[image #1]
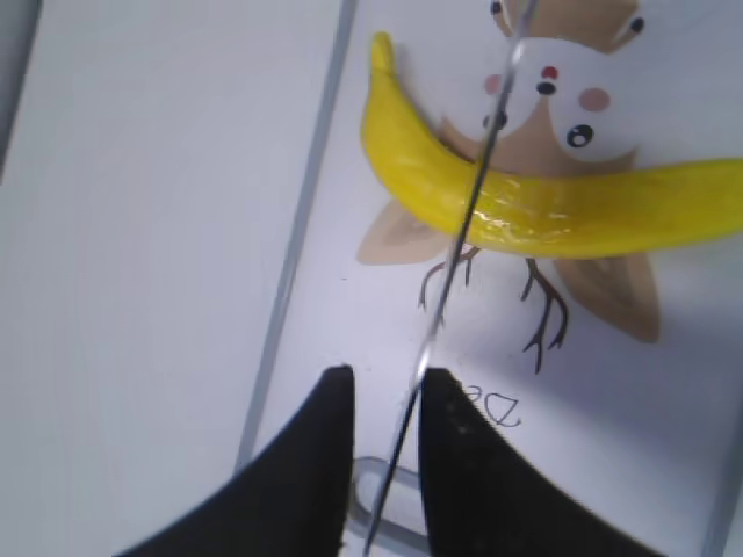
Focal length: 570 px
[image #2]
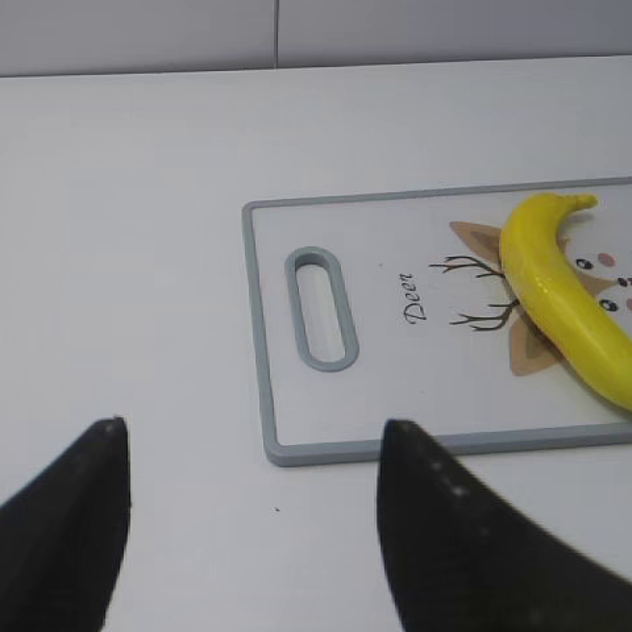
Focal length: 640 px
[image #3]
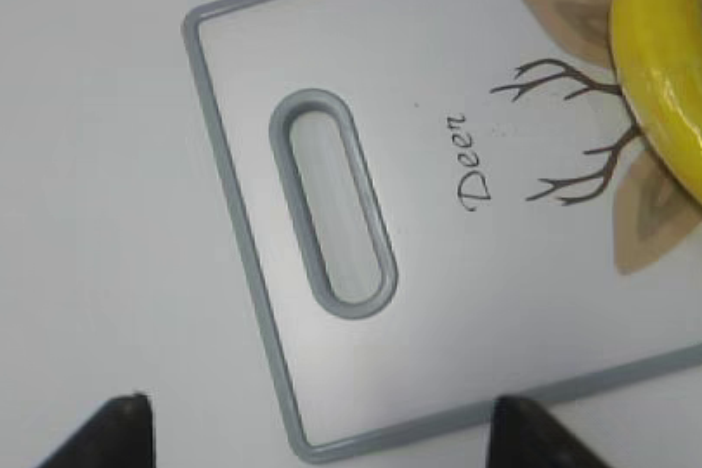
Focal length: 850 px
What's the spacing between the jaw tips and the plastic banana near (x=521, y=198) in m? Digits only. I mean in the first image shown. 0.136
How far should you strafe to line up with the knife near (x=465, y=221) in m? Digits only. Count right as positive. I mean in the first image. +0.035
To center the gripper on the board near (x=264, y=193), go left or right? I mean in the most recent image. left
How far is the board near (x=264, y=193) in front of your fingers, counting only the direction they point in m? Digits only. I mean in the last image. 0.281
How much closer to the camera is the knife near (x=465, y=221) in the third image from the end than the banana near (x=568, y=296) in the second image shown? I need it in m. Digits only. 0.167
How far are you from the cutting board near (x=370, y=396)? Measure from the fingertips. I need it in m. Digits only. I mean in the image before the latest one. 0.295
